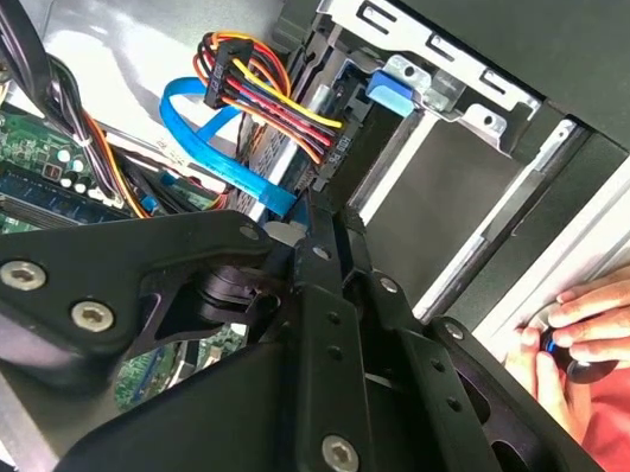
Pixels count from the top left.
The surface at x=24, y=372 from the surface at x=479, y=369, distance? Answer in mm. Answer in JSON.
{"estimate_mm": 94}
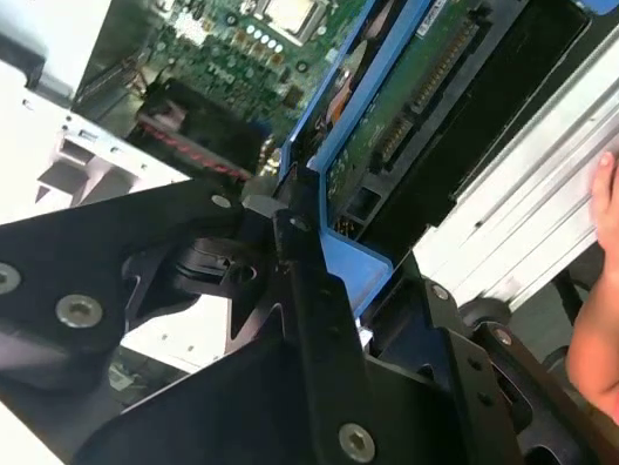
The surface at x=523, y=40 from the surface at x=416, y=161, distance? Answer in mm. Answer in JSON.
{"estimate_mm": 36}
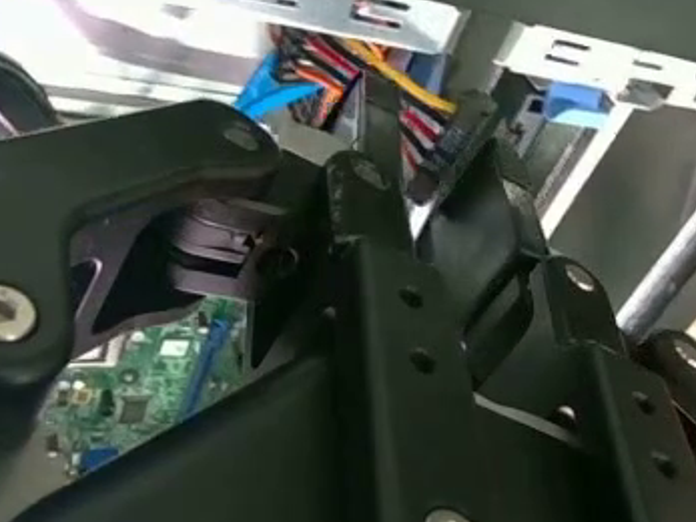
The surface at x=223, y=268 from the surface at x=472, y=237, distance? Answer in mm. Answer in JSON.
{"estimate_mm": 49}
